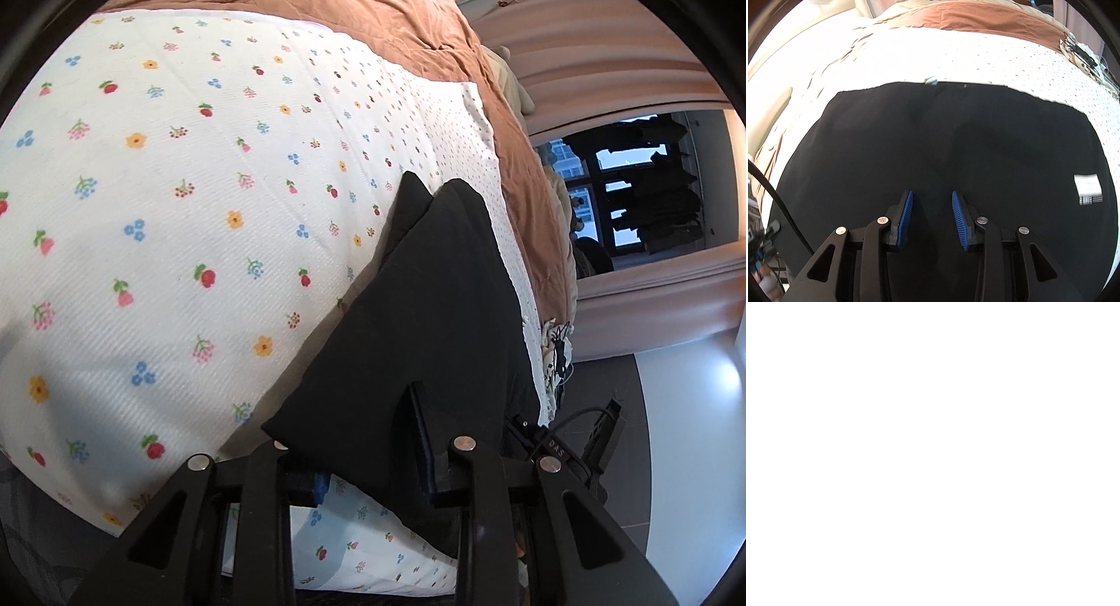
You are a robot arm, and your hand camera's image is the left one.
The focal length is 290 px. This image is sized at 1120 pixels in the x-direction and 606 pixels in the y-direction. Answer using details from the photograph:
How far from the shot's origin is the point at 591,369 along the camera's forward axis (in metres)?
1.730

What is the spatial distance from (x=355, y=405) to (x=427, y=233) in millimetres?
136

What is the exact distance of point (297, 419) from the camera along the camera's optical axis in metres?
0.086

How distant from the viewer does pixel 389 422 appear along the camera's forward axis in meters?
0.110

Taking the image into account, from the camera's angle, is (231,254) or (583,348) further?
(583,348)

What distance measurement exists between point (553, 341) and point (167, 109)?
1.192 metres

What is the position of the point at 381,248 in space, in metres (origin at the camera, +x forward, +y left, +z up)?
(0.180, -0.005, 0.035)

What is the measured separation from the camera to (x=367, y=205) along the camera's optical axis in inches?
6.89

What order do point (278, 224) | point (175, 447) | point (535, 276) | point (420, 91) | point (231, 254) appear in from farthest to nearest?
point (535, 276), point (420, 91), point (278, 224), point (231, 254), point (175, 447)

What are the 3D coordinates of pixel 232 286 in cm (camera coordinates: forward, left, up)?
(9.2, 4.8, 0.6)

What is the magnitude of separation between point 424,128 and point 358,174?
0.686 feet

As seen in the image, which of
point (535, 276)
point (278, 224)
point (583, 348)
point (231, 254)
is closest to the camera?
point (231, 254)

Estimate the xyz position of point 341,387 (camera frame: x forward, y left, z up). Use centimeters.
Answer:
(10.4, 1.2, -3.1)

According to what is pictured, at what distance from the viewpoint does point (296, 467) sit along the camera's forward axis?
7.2 centimetres

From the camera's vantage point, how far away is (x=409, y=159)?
0.248 metres

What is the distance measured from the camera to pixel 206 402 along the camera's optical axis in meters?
0.076

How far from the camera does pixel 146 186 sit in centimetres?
6.6

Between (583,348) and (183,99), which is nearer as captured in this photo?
(183,99)

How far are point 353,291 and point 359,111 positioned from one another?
15.0 cm

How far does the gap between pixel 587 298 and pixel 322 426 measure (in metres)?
2.028

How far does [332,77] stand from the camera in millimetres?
170

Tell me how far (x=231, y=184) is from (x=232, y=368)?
0.069 metres
